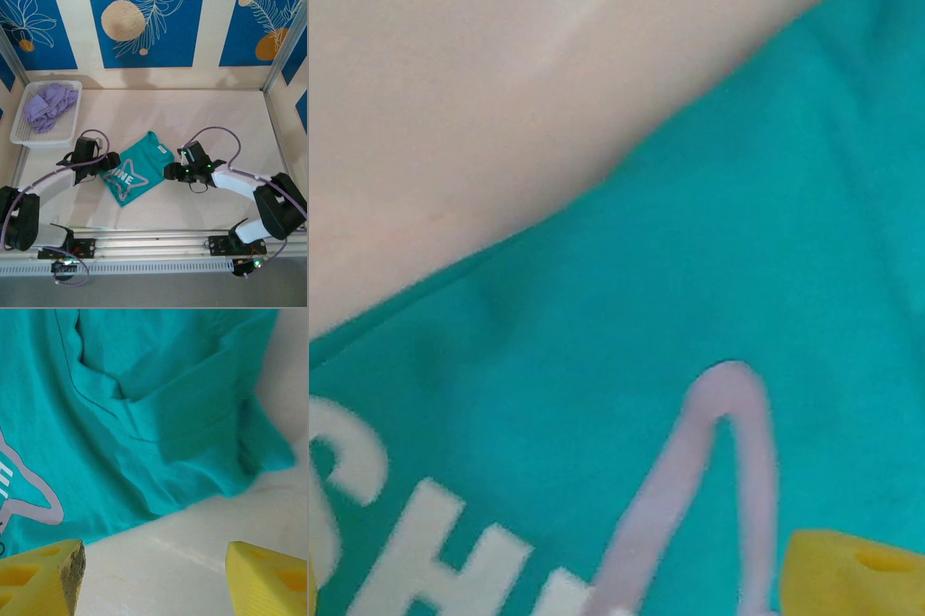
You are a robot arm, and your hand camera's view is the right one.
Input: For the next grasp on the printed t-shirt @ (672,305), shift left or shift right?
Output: Right.
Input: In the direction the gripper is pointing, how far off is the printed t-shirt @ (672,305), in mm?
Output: 70mm.
